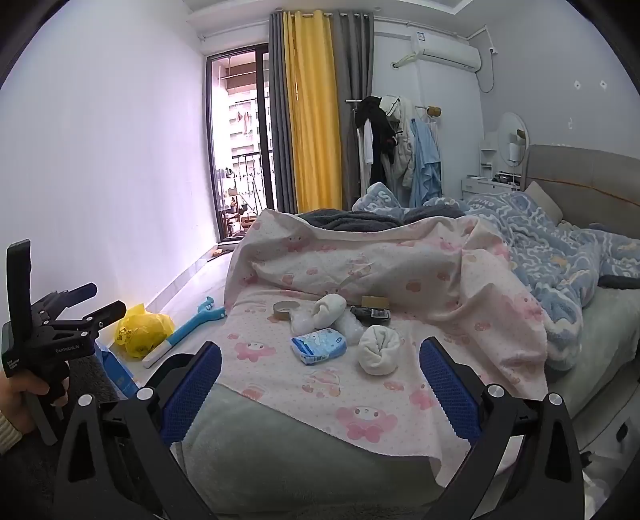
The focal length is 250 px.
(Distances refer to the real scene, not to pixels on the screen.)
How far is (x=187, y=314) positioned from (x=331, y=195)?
1572mm

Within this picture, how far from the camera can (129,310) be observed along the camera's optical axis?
1003 millimetres

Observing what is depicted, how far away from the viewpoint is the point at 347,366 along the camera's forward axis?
1.100 ft

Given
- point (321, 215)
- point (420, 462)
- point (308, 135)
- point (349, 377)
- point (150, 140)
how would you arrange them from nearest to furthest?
point (420, 462), point (349, 377), point (321, 215), point (150, 140), point (308, 135)

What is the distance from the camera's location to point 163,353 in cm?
98.1

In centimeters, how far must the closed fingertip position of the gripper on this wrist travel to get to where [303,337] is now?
25.7

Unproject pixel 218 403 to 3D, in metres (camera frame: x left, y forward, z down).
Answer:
(0.137, 0.281, 0.183)

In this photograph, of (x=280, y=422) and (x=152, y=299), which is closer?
(x=280, y=422)

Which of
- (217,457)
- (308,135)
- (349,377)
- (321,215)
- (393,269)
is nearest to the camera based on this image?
(217,457)

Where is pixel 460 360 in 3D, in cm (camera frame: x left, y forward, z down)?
(-21.7, 31.6, 13.9)

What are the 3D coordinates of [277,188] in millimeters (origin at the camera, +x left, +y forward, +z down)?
(369, 2106, -734)

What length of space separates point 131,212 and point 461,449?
168.0cm

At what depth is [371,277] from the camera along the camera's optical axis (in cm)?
47.1

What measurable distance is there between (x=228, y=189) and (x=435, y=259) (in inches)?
119.28

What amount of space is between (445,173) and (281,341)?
254.0 cm

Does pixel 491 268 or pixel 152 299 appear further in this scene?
pixel 152 299

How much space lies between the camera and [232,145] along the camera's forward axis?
2.918 meters

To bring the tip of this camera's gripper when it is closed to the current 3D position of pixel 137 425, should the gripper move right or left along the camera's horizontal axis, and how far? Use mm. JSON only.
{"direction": "left", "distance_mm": 56}

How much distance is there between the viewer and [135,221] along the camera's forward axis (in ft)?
3.863

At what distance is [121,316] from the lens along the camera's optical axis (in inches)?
7.60

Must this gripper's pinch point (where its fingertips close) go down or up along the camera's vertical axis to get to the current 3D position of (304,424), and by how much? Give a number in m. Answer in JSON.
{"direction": "down", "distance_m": 0.146}

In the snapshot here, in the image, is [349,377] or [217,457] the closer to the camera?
[217,457]

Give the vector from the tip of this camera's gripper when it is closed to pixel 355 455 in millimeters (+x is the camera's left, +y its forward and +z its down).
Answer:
(-39, 85, 170)

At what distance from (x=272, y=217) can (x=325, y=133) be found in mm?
1716

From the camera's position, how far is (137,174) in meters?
1.151

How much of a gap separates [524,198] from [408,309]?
1441mm

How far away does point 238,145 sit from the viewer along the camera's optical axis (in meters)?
2.978
